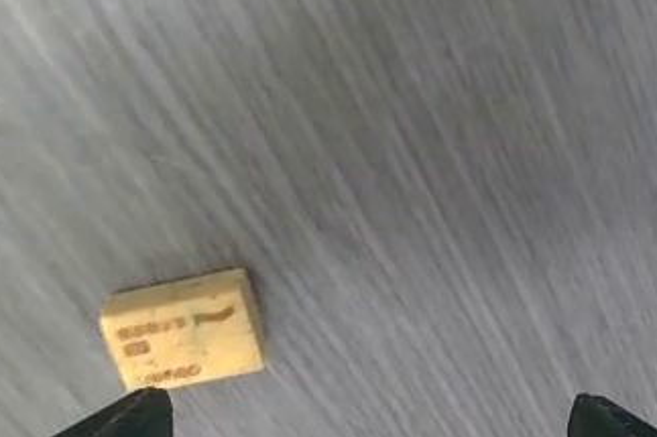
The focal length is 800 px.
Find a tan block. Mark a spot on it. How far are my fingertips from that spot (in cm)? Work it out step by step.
Where the fingertips would meet: at (366, 404), depth ≈ 14.9 cm
Tan block: at (186, 332), depth ≈ 17.7 cm
Forward = object depth - fingertip depth = 17.7 - 14.9 = 2.8 cm
Right of the fingertips ≈ -4.1 cm
Down from the fingertips ≈ -1.3 cm
Straight-line distance = √(forward² + right² + down²) = √(2.8² + (-4.1)² + (-1.3)²) = 5.1 cm
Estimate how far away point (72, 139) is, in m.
0.166
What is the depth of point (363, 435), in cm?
21.1
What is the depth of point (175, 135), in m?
0.167
